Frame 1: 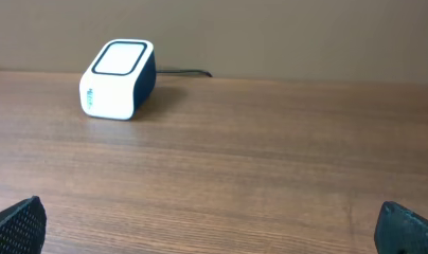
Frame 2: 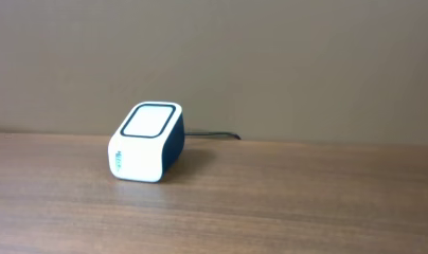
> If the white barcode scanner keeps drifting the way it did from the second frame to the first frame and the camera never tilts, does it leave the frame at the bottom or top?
top
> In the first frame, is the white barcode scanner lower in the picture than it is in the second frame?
no
